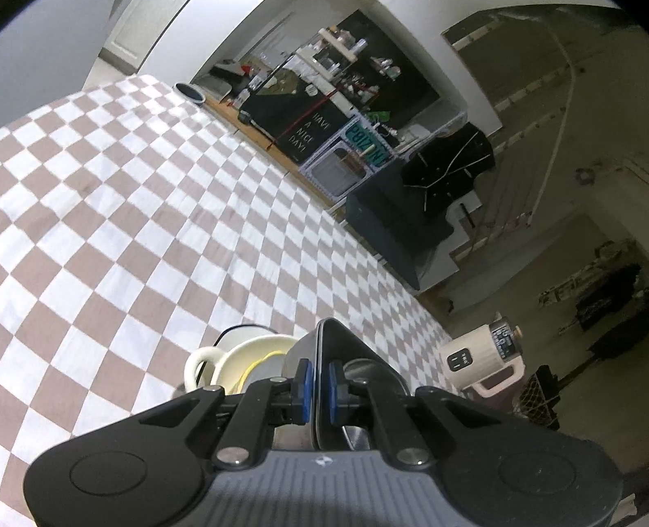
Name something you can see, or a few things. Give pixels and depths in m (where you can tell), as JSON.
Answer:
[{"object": "checkered cloth", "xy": [160, 202], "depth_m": 0.326}, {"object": "plate", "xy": [330, 345]}]

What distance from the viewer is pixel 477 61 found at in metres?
1.490

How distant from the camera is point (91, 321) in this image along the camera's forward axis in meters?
0.193

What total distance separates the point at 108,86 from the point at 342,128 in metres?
1.723

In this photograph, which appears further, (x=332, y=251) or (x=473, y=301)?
(x=473, y=301)

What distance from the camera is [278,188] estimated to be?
22.79 inches

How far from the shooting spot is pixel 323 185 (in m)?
2.147

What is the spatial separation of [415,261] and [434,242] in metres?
0.234

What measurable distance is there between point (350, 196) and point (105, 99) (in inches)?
71.34

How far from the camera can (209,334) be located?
0.936ft

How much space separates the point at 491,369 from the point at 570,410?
72.88 inches

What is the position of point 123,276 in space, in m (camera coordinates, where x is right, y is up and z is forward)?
(-0.188, -0.008, 0.241)

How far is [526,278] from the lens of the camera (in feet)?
8.449

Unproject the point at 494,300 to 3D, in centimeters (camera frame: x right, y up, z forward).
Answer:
(173.1, -33.5, 275.4)

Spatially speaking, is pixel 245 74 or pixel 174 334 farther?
pixel 245 74

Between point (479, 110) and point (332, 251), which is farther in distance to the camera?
point (479, 110)

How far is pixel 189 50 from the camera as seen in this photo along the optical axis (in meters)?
1.500

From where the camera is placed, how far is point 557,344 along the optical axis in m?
1.979
